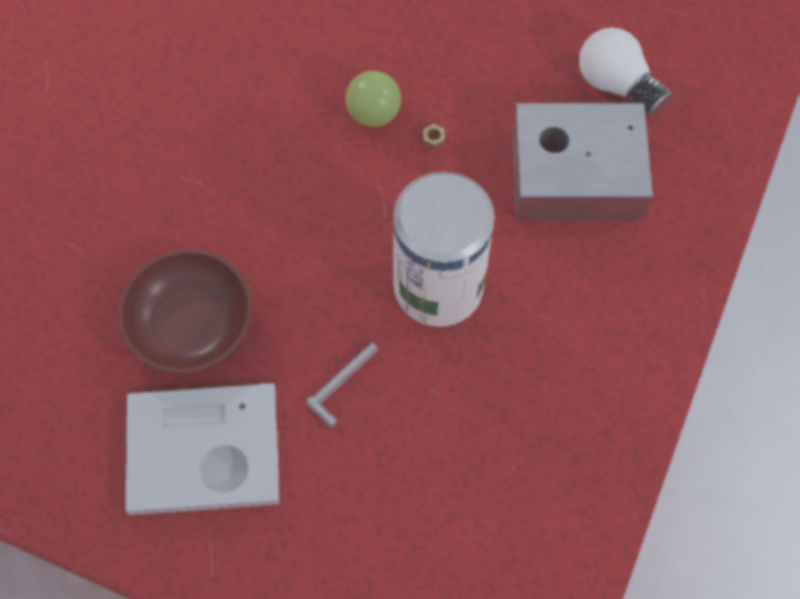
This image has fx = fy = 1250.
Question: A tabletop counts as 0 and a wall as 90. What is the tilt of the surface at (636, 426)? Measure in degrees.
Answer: 0

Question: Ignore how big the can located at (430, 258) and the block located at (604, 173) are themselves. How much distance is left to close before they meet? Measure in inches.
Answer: 1.9

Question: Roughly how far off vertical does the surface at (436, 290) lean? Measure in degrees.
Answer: 0

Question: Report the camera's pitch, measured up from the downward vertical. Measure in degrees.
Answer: 23

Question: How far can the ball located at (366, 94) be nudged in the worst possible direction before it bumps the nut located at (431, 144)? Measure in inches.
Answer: 1.0

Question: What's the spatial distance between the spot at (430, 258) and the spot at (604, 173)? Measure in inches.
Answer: 7.3

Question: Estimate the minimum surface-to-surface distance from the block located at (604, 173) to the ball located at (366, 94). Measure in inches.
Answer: 3.5

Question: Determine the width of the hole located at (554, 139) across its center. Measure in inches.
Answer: 0.9

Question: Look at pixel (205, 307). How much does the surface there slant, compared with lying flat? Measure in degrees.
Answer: 0

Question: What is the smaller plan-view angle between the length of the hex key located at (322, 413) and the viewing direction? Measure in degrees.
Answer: 45

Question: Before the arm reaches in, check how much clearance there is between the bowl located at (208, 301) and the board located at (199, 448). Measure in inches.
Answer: 0.5

